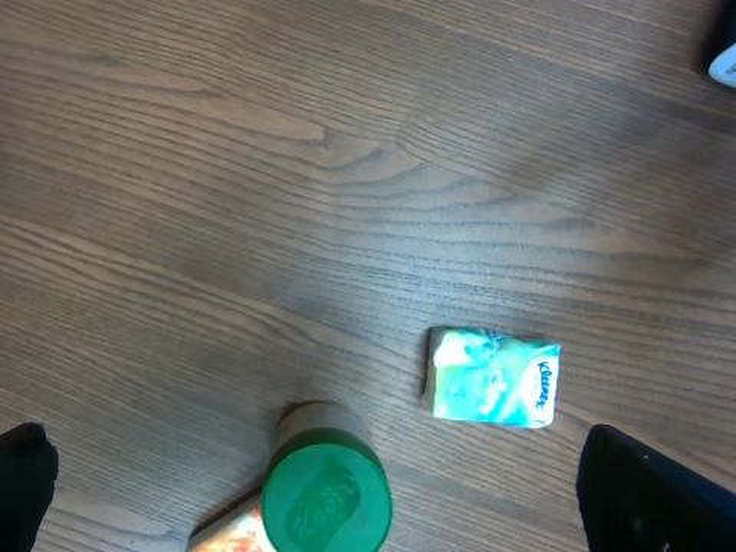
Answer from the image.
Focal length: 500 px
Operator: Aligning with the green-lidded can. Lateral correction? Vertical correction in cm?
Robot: About 1.6 cm right and 12.9 cm down.
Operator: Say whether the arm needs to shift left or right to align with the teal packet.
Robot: right
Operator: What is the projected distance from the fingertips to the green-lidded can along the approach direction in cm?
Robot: 9.6 cm forward.
